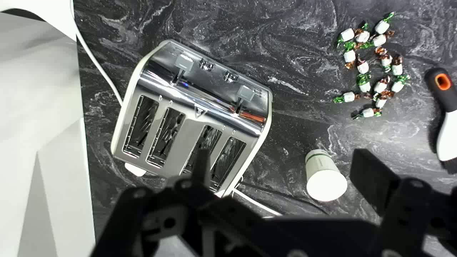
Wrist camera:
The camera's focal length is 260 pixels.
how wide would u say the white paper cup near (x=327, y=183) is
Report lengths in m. 0.081 m
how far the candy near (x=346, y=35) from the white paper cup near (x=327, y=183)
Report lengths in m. 0.317 m
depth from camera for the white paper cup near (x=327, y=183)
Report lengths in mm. 587 mm
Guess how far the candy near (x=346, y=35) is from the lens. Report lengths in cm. 53.1 cm
